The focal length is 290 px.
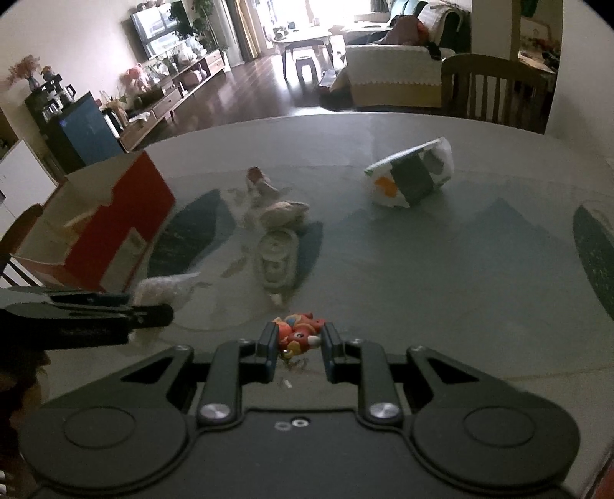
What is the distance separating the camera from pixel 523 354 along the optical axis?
7.83 inches

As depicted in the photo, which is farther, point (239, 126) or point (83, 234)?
point (239, 126)

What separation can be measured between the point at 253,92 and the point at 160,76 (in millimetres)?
1163

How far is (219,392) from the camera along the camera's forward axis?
0.064m

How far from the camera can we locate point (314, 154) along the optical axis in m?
0.423

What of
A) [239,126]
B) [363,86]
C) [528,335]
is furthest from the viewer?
[363,86]

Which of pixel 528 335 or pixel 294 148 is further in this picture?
pixel 294 148

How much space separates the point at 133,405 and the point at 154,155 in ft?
2.180

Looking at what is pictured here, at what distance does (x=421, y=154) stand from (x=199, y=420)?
32.5cm

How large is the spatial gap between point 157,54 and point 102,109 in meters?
1.261

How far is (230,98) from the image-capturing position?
271.6 cm

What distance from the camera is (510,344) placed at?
20.8 cm

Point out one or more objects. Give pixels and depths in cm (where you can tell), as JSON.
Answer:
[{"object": "wooden chair", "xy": [491, 90]}, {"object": "round table", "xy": [442, 276], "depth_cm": 26.5}, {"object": "small orange toy keychain", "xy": [297, 331]}]

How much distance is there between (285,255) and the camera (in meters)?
0.300

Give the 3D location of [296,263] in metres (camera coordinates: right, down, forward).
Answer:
(-0.005, -0.001, 0.309)

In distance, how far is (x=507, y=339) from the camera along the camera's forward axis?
0.212 meters

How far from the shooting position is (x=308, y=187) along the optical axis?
0.379 meters

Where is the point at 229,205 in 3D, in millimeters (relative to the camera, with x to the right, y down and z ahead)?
(-101, -84, 391)
